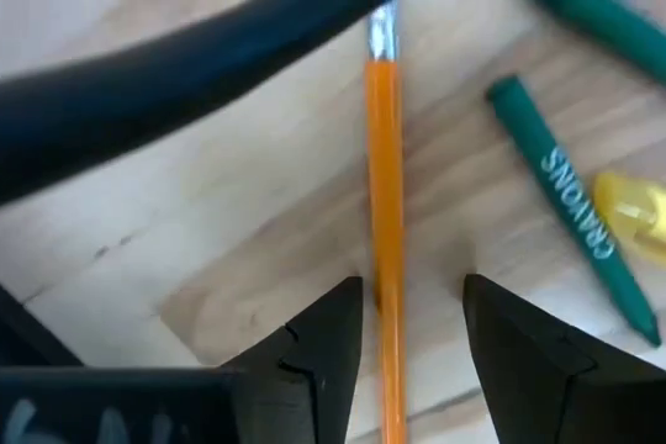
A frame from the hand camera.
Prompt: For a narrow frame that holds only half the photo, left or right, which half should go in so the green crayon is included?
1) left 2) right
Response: 2

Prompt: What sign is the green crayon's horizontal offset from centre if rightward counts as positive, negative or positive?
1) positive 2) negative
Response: 1

